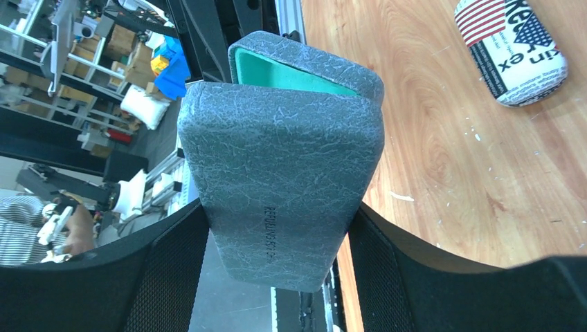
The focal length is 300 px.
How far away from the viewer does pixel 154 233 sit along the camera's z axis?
0.308ft

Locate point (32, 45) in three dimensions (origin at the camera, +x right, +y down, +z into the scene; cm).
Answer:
(-294.5, -135.1, 336.8)

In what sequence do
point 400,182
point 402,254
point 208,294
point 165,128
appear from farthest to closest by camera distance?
1. point 165,128
2. point 208,294
3. point 400,182
4. point 402,254

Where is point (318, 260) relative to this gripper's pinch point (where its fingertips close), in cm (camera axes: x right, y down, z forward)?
(2.0, 3.1, 0.8)

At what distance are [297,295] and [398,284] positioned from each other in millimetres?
400

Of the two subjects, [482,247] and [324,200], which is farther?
[482,247]

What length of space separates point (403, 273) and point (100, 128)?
17.196 feet

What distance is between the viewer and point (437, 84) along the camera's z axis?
37.2 centimetres

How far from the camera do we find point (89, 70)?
154.01 inches

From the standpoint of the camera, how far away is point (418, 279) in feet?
0.208

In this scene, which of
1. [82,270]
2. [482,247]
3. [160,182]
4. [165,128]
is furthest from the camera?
[165,128]

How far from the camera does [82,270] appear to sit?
5.7cm

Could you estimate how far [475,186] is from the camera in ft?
1.019

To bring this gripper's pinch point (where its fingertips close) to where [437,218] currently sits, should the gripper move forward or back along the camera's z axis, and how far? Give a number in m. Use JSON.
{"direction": "forward", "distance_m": 0.181}

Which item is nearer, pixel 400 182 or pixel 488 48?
pixel 488 48

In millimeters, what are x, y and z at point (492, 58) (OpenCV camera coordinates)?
(204, -107, 299)

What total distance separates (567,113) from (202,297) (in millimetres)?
653

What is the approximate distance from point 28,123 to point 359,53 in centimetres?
449.6

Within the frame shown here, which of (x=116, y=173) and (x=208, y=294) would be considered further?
(x=116, y=173)

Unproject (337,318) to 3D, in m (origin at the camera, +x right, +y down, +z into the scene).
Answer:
(0.061, 0.202, 0.387)

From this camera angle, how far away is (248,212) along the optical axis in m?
0.124

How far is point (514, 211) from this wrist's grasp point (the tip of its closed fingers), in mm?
257

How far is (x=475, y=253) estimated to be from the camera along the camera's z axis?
0.295 m

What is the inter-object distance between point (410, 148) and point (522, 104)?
0.401ft

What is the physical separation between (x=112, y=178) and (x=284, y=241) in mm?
3578

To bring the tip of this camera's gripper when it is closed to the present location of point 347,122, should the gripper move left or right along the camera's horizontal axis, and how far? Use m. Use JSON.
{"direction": "right", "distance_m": 0.023}

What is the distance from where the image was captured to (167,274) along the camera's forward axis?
0.092 m
